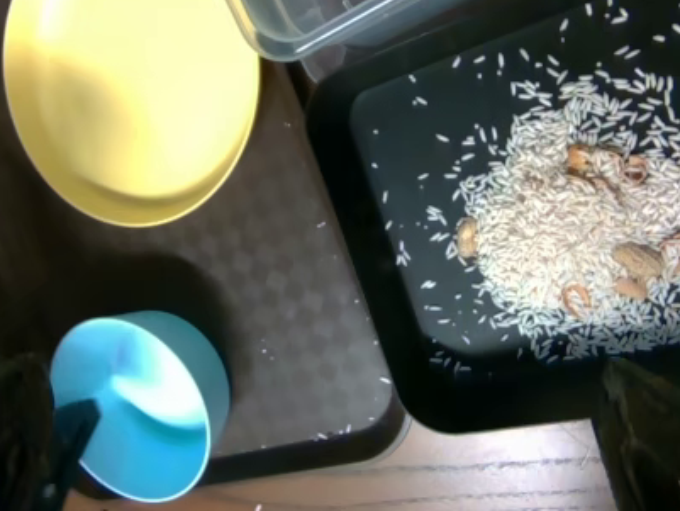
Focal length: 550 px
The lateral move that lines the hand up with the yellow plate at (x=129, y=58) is 11.7 centimeters to the left.
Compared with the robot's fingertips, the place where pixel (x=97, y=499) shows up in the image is lower.
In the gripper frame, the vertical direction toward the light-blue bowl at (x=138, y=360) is down.
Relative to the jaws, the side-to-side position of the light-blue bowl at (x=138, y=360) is 12.1 centimeters to the left.
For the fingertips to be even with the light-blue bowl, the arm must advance 21.9 centimeters.
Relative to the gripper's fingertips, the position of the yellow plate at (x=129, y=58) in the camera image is higher.
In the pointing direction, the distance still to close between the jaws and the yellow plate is 27.5 centimeters.
